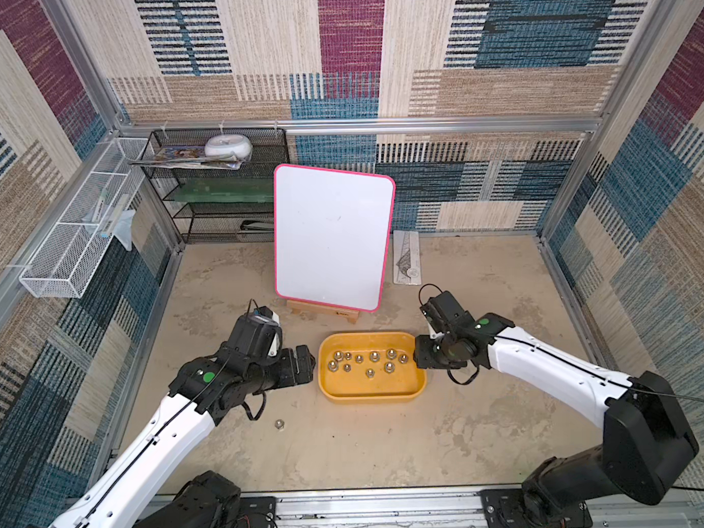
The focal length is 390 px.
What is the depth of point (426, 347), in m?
0.783
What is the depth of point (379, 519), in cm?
75.6
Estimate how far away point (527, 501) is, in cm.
67.2
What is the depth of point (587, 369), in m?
0.495
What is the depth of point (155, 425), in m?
0.469
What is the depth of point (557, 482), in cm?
60.6
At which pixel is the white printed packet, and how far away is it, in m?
(406, 242), 1.204 m
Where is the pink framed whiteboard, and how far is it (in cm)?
(330, 220), 90.8 cm
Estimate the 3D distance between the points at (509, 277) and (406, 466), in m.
0.613
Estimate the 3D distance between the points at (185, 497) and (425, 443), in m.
0.487
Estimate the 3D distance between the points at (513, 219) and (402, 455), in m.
0.810
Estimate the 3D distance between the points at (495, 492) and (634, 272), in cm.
58.7
